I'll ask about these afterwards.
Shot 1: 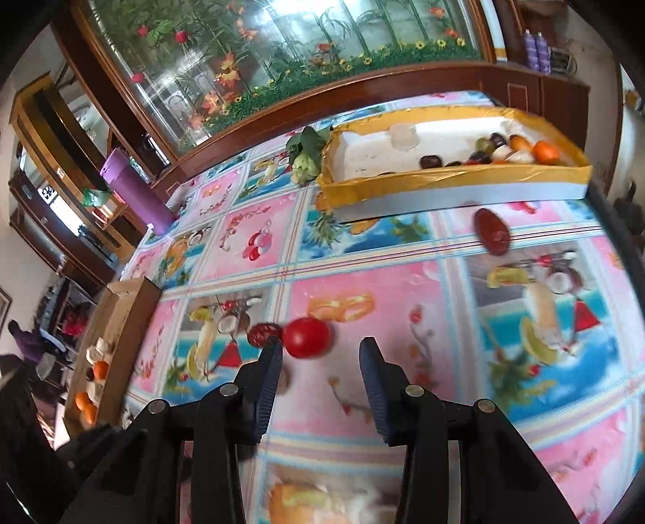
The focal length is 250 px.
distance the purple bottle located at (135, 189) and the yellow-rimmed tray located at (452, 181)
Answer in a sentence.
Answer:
The purple bottle located at (135, 189) and the yellow-rimmed tray located at (452, 181) are 53.8cm apart.
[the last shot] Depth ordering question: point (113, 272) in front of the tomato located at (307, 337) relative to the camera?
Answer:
no
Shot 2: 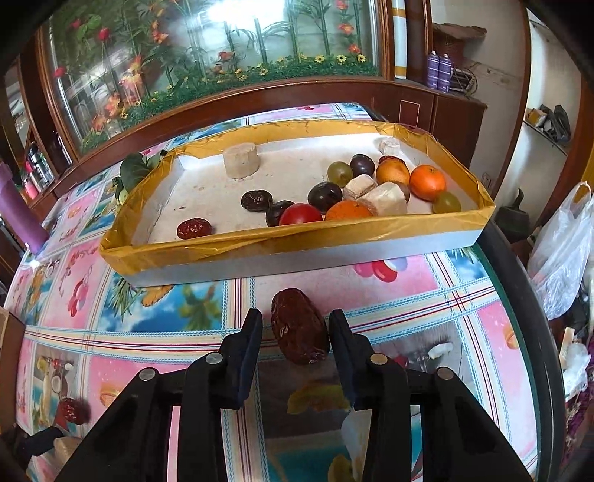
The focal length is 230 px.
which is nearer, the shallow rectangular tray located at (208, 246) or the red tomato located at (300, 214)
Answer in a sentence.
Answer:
The shallow rectangular tray located at (208, 246) and the red tomato located at (300, 214) differ in depth, and the closer of them is the shallow rectangular tray.
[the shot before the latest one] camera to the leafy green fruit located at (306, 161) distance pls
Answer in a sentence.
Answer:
Seen from the camera, the leafy green fruit located at (306, 161) lies at a depth of 29.6cm.
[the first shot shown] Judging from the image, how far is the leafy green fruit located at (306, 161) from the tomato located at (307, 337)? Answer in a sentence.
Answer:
The direct distance between the leafy green fruit located at (306, 161) and the tomato located at (307, 337) works out to 23.5cm.
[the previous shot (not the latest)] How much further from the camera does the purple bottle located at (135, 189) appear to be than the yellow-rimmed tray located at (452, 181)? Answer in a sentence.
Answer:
The purple bottle located at (135, 189) is farther from the camera than the yellow-rimmed tray located at (452, 181) by 21.2cm.
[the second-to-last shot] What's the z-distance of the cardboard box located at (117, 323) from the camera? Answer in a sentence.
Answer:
The camera sees the cardboard box located at (117, 323) at a depth of 32.7cm.
